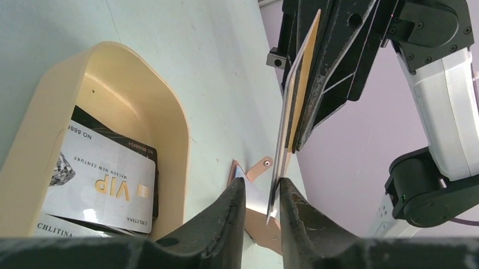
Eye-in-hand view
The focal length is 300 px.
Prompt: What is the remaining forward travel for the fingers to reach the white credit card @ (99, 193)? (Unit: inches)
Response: 0.3 in

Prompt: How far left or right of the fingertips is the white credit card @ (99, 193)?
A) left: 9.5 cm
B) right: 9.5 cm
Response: A

